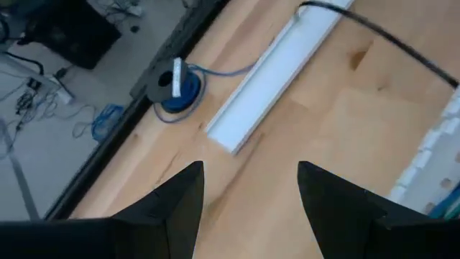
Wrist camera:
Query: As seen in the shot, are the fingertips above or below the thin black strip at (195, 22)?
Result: below
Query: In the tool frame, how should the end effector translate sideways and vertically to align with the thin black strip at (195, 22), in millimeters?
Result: 68 left and 93 up
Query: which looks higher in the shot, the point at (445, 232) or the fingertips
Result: the fingertips
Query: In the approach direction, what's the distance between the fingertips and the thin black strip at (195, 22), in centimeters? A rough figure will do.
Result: 31
